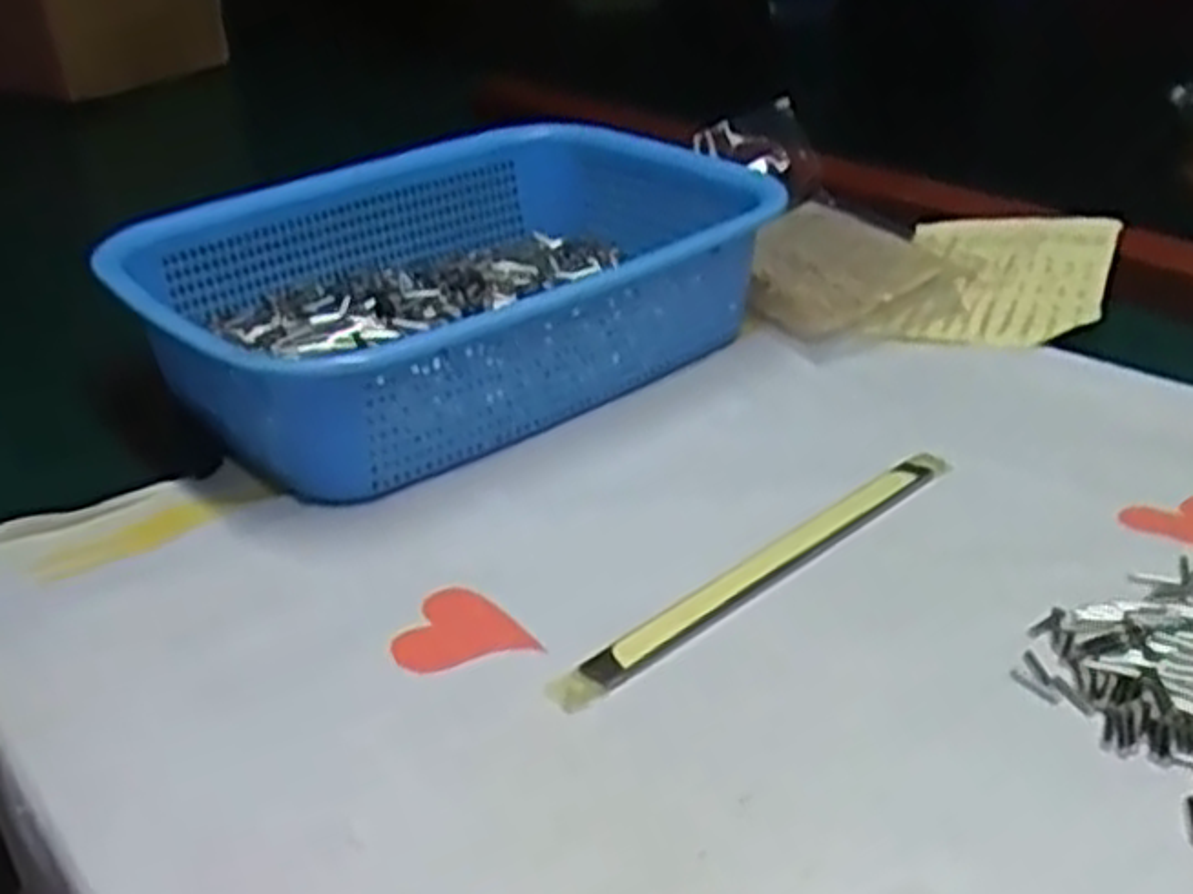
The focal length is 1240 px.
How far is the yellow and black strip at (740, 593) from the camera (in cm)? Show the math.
Edges: (556, 703), (939, 457)
Physical size ≈ 16.1 cm
Size in the image = √((939 - 556)² + (703 - 457)²) = 455 px
Depth = focal length · physical size / size in the image = 1240 · 16.1 / 455 = 43.9 cm
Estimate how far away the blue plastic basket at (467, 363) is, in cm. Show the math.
Edges: (158, 368), (785, 203)
Physical size ≈ 31.4 cm
Size in the image = √((785 - 158)² + (368 - 203)²) = 648 px
Depth = focal length · physical size / size in the image = 1240 · 31.4 / 648 = 60.1 cm
